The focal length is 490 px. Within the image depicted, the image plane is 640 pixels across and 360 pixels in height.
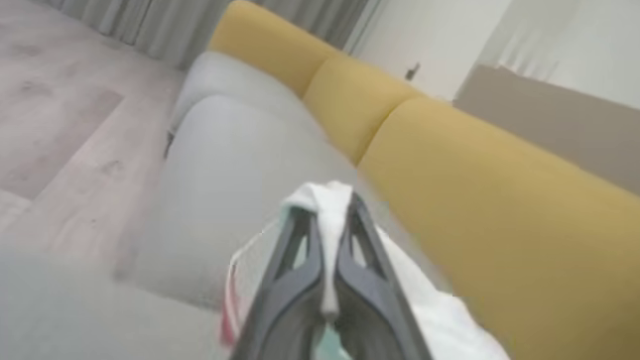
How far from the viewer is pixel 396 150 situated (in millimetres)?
1565

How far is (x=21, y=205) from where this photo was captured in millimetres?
1102

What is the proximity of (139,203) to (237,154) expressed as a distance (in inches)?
20.36

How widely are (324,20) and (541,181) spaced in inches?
118.56

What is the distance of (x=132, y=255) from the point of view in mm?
1146

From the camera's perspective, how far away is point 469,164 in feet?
3.91

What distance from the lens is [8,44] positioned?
210.1 centimetres

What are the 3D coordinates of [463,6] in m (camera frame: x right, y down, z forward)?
(0.685, -0.826, 2.268)

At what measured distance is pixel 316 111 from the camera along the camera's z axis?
8.117 feet

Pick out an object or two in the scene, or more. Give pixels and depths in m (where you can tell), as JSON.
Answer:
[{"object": "white cloth", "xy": [329, 200]}, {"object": "yellow backrest", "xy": [534, 214], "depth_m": 0.940}]

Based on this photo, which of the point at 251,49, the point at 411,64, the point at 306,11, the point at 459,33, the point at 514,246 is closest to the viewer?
the point at 514,246

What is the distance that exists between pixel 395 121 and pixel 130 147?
37.16 inches

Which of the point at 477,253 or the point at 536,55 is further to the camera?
the point at 536,55

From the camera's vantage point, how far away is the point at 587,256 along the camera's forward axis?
80.3 cm

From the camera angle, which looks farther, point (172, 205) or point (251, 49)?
point (251, 49)

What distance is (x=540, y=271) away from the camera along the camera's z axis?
2.855 ft

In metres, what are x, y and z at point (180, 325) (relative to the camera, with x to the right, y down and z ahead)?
(-0.119, 0.125, 0.418)

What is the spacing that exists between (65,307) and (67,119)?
1515 mm
